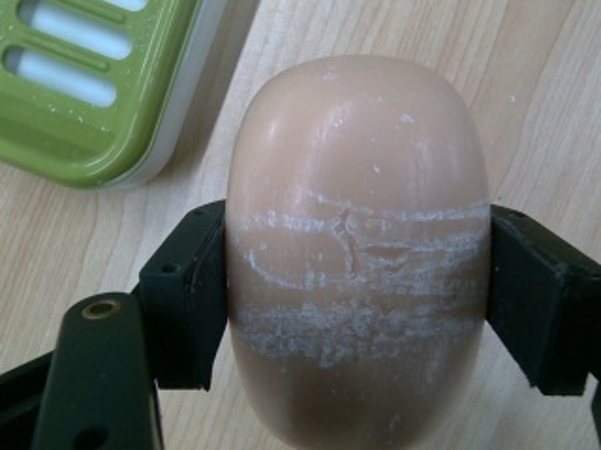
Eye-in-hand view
depth to the spot at pixel [416, 353]: 7 centimeters.
the spot at pixel [40, 17] depth estimate: 14 centimeters.
the spot at pixel [466, 368] range from camera: 8 centimeters.
farthest of the spot at pixel [564, 154] and the spot at pixel [327, 179]: The spot at pixel [564, 154].
